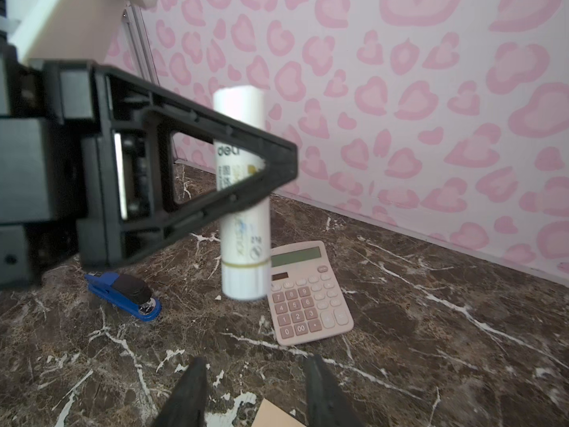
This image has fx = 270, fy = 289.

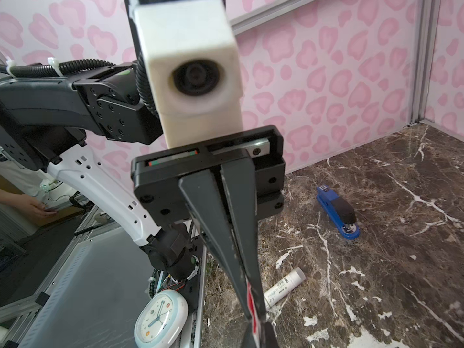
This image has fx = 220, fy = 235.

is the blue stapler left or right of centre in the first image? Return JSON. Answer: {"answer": "left"}
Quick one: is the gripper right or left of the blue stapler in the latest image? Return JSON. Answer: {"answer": "left"}
